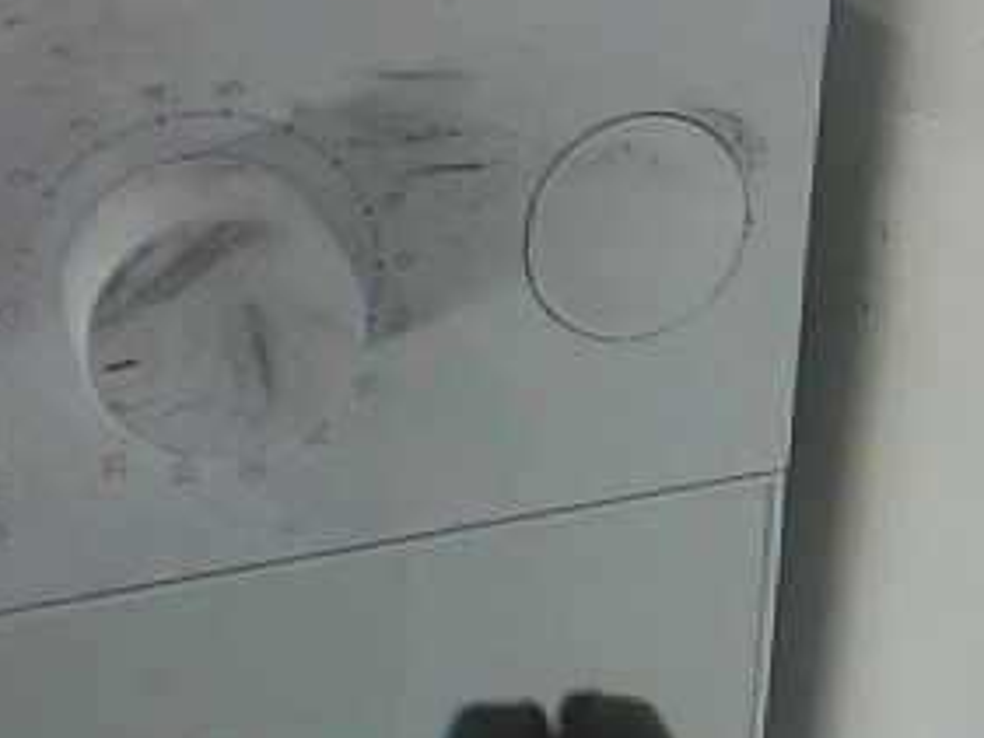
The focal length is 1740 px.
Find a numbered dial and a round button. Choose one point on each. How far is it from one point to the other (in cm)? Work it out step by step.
Numbered dial: pixel (215, 302), depth: about 21.9 cm
Round button: pixel (635, 236), depth: about 25.6 cm
Difference across the image: about 5.6 cm
Depth difference = 25.6 - 21.9 = 3.7 cm
Straight-line distance = sqrt(difference across the image^2 + depth difference^2) = sqrt(5.6^2 + 3.7^2) = 6.7 cm
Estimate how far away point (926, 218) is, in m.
0.267
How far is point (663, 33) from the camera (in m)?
0.244
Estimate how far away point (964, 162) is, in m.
0.255
